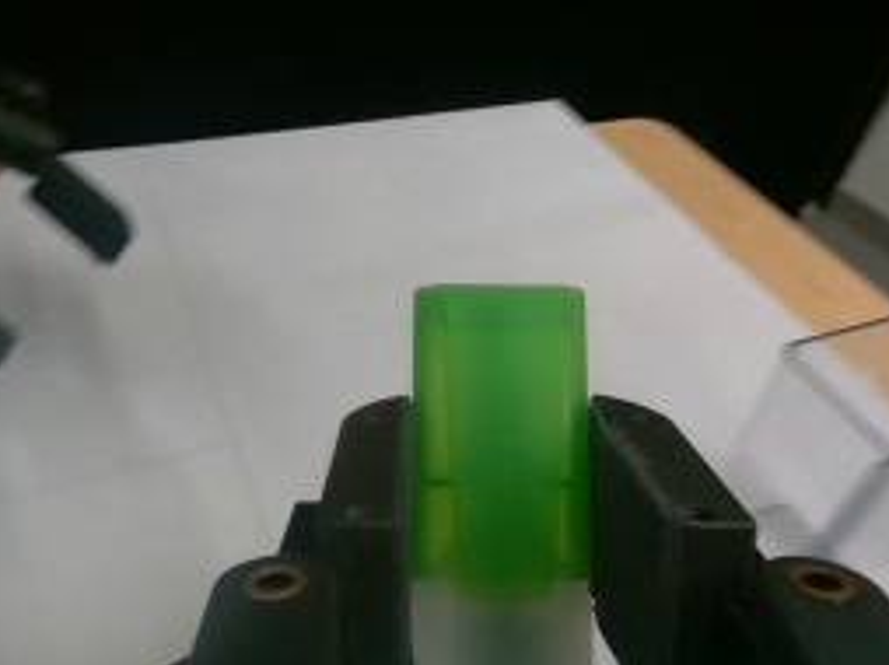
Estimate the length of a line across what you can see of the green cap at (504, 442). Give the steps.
Real size ≈ 2.1 cm
Opposite edges: (414, 442), (586, 442)
Size in pixels = 586 − 414 = 172 px
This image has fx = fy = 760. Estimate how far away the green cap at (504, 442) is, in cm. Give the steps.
Distance = focal length × real size / size in pixels = 760 × 2.1 / 172 = 9.3 cm
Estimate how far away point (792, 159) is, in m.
1.418
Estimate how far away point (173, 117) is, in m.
0.923
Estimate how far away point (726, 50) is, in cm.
133.1
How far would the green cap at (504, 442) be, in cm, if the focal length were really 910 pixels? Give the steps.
Distance = focal length × real size / size in pixels = 910 × 2.1 / 172 = 11.1 cm
